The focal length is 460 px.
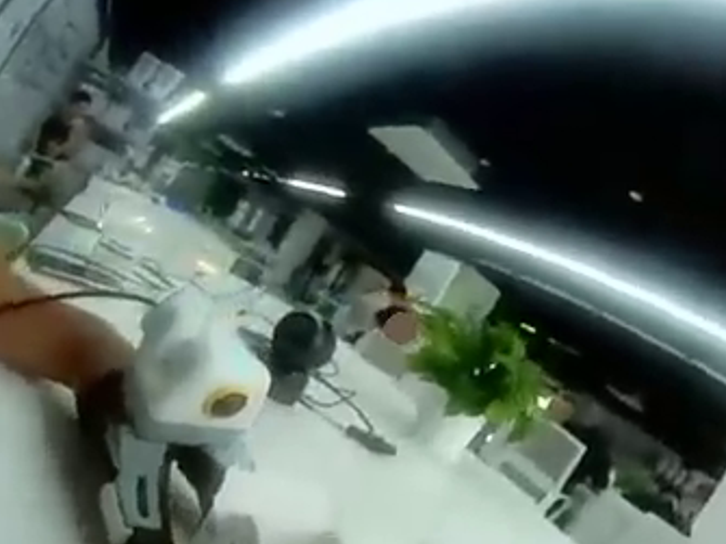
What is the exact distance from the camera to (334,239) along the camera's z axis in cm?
545.3

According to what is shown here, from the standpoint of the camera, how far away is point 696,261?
107.69 inches

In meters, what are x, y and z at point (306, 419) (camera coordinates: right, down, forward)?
(-0.083, 0.214, 0.642)

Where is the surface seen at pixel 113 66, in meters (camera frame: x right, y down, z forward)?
(-2.627, -2.427, 4.160)

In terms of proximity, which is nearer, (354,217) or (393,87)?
(393,87)

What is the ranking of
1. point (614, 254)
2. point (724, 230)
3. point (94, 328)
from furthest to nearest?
point (614, 254)
point (724, 230)
point (94, 328)

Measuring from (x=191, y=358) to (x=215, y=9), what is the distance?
438.0 centimetres

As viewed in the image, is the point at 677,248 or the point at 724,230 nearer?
the point at 724,230

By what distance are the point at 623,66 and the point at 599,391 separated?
10.707 feet

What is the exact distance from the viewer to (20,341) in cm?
28.1

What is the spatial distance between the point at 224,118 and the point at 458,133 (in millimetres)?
2867

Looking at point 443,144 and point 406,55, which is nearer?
point 406,55

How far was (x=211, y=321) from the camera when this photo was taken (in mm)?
260

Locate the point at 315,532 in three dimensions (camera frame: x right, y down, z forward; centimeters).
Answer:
(-2.5, 13.7, 21.4)

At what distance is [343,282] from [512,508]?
4.548m

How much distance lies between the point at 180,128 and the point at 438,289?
3547 millimetres

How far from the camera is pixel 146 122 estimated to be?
4.565 meters

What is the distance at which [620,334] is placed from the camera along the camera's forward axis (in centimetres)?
412.1

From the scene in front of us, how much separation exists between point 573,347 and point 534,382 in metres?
4.062

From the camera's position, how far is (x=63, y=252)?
0.630m

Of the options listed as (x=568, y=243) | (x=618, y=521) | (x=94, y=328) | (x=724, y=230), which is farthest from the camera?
(x=568, y=243)

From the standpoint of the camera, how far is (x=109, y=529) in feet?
0.594

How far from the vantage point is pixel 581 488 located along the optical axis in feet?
8.283
